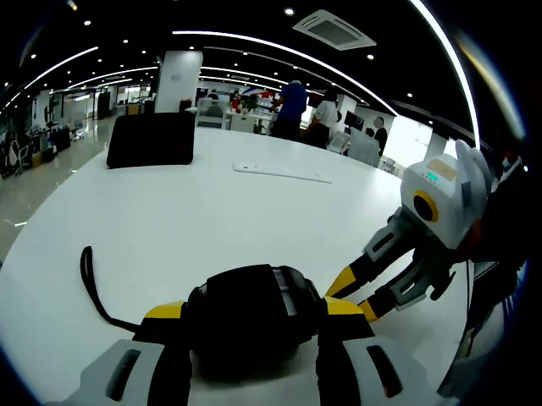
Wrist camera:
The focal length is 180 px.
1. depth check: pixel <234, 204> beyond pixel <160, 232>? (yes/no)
Yes.
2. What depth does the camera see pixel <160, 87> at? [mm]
3767 mm.
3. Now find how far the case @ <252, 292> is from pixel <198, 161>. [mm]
416 mm.
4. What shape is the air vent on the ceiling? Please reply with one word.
Rectangular
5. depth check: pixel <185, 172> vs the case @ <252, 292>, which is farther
Pixel <185, 172>.
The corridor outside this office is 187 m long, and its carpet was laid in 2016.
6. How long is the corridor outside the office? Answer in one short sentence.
The corridor is 187 m long.
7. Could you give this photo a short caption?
Robot grippers at work in an office
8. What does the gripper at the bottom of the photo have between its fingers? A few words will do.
A black object with a strap
